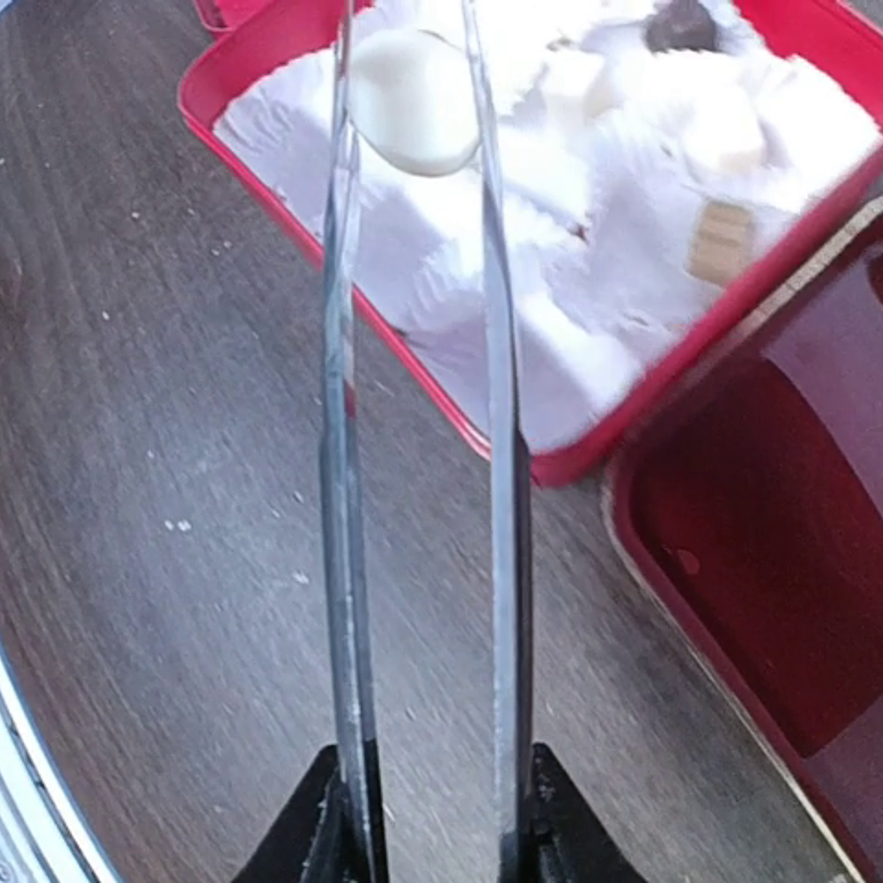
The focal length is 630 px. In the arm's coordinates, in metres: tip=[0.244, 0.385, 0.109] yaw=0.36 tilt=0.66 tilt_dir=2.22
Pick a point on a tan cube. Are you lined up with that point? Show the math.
Tan cube: pixel (723, 234)
Where the gripper would land if it went straight down: (504, 678)
Offset right in the image ≈ 0.077 m
Offset up in the image ≈ 0.127 m
Image right, in the arm's axes = (cos(yaw), sin(yaw)) = (cos(0.36), sin(0.36)) = (0.936, 0.352)
Image up, in the arm's axes = (-sin(yaw), cos(yaw)) = (-0.352, 0.936)
Move = offset right × image right + offset up × image up = 0.077 × (0.936, 0.352) + 0.127 × (-0.352, 0.936) = (0.027, 0.146) m
New position = tip + move = (0.244, 0.385) + (0.027, 0.146) = (0.271, 0.531) m
Length of the move = √(0.027² + 0.146²) = 0.148 m
Lined up (within 0.02 m)? 0.148 ≥ 0.02, so no
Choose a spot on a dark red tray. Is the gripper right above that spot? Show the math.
Dark red tray: pixel (802, 552)
Where the gripper would land if it went straight down: (504, 678)
Offset right in the image ≈ 0.096 m
Offset up in the image ≈ 0.032 m
Image right, in the arm's axes = (cos(yaw), sin(yaw)) = (cos(0.36), sin(0.36)) = (0.936, 0.352)
Image up, in the arm's axes = (-sin(yaw), cos(yaw)) = (-0.352, 0.936)
Move = offset right × image right + offset up × image up = 0.096 × (0.936, 0.352) + 0.032 × (-0.352, 0.936) = (0.079, 0.064) m
New position = tip + move = (0.244, 0.385) + (0.079, 0.064) = (0.323, 0.449) m
Length of the move = √(0.079² + 0.064²) = 0.102 m
Lined up (within 0.02 m)? 0.102 ≥ 0.02, so no
